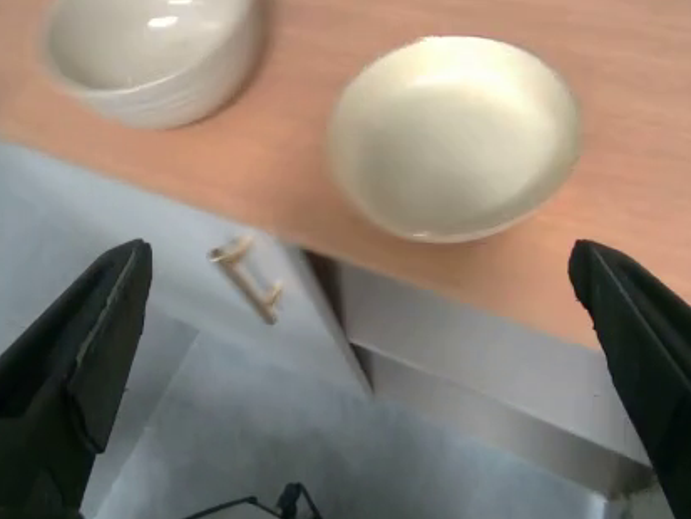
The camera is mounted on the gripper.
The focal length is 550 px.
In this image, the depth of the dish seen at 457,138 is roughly 12.0 inches.
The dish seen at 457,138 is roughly 5.3 inches across.
